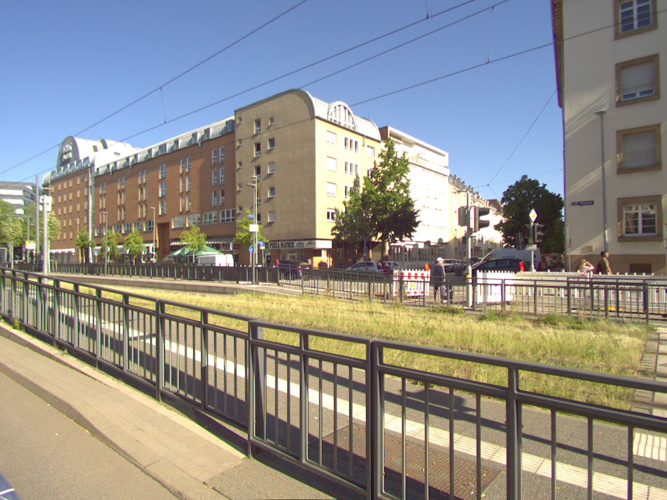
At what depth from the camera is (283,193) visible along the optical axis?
45.7 meters

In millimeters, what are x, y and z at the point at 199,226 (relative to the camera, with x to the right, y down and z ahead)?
(-18555, -3184, 56301)

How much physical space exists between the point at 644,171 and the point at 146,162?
2534 inches

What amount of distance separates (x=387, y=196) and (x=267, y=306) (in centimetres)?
3059

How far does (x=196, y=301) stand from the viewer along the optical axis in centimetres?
1336

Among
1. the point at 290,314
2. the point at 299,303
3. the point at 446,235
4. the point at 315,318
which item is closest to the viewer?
the point at 315,318

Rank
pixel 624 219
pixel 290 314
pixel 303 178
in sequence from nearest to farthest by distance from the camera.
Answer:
pixel 290 314 < pixel 624 219 < pixel 303 178

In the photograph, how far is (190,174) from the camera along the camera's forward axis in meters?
57.8

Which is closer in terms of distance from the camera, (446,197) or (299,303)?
(299,303)

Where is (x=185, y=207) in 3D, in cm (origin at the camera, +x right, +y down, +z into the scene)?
(-2132, -597, 5854)

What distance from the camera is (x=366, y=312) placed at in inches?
453

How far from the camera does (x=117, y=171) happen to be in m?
71.7

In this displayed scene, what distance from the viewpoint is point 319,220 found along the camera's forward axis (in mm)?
43218

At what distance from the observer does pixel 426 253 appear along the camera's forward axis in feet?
219

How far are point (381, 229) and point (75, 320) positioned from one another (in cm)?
3937

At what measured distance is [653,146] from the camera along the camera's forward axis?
66.2ft

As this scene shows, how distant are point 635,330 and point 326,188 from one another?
3721cm

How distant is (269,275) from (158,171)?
52.7 m

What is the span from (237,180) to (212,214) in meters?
7.30

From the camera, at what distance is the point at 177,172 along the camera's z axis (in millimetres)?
59959

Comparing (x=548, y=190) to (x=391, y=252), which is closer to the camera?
(x=548, y=190)

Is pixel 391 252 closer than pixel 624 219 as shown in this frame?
No

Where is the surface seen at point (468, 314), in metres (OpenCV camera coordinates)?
(3.49, 1.65, 11.16)
